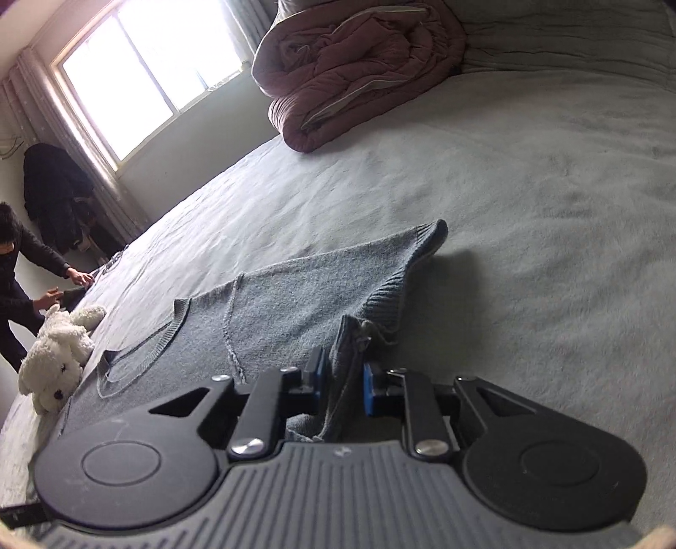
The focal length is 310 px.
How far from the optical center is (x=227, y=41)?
180.6 cm

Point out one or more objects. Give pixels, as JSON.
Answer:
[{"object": "overexposed window", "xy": [140, 71]}]

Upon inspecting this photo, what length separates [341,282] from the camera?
23.1cm

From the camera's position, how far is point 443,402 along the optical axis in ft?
0.269

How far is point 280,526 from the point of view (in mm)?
36

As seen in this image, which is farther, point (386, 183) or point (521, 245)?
point (386, 183)

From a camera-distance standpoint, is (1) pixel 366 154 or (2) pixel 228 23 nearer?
(1) pixel 366 154

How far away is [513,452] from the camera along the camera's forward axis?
0.049m

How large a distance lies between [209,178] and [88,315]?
1.939 m

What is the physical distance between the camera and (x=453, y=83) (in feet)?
1.734

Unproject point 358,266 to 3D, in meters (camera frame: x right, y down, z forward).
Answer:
(0.013, -0.010, 0.234)

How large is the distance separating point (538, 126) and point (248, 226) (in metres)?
0.398

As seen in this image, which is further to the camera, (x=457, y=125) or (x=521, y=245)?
(x=457, y=125)

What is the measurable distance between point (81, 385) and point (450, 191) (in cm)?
56.5

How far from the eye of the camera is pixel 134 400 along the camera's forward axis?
0.247 m

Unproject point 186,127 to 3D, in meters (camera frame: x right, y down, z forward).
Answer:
(-1.188, -1.171, 1.999)

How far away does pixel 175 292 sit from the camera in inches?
16.05

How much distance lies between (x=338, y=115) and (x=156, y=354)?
1.920 feet
